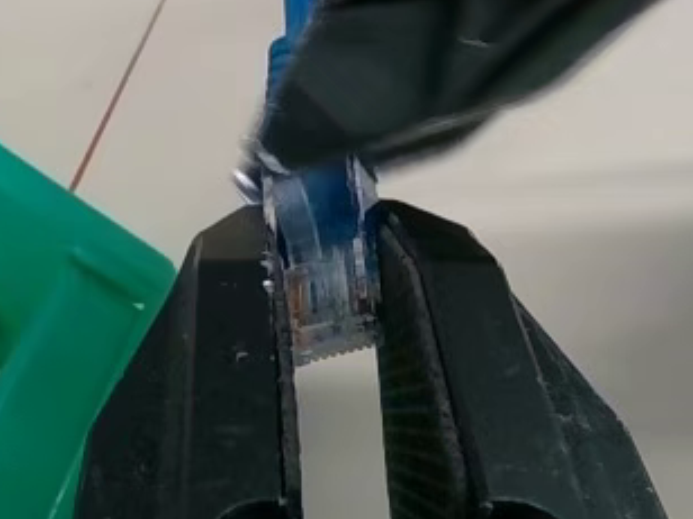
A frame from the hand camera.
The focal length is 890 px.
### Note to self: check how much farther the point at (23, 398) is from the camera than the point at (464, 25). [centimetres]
8.9 centimeters

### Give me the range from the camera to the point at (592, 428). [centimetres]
6.9 centimeters

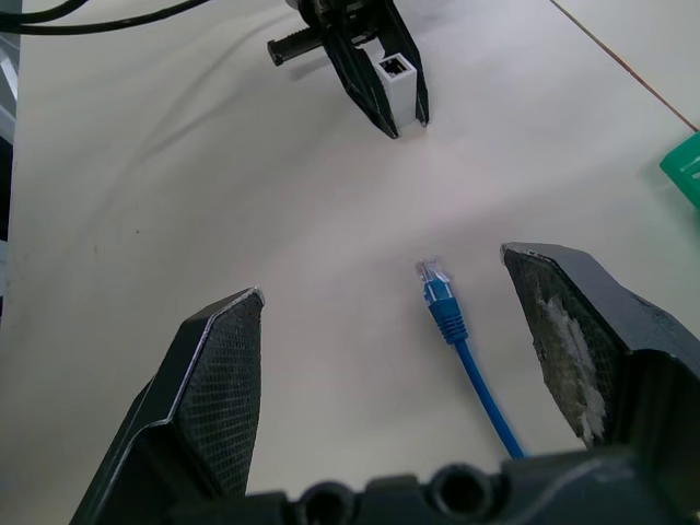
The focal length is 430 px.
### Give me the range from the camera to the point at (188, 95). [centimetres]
30.7 centimeters

